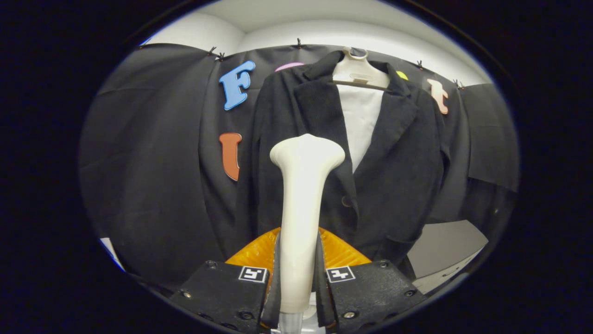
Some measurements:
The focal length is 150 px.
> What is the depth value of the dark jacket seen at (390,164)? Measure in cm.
Close to 22.3 cm.
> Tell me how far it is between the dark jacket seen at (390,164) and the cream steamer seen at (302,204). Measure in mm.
Best guess: 189 mm.
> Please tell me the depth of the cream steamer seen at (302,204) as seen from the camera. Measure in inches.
4.8 in.
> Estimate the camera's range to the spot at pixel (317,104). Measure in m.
0.221 m from the camera.
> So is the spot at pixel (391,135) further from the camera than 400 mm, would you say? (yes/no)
no
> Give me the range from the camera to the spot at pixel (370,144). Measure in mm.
Around 216 mm.
